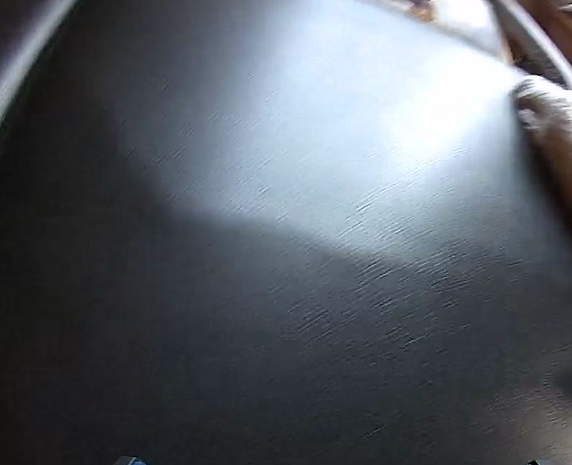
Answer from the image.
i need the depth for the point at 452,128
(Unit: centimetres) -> approx. 30.0 centimetres
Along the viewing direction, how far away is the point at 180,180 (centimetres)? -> approx. 20.6 centimetres
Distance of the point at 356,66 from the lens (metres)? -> approx. 0.309 metres
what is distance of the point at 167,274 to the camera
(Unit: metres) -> approx. 0.176 metres
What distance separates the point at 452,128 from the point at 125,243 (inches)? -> approx. 9.2 inches
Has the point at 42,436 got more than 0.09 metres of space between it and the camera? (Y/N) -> Y
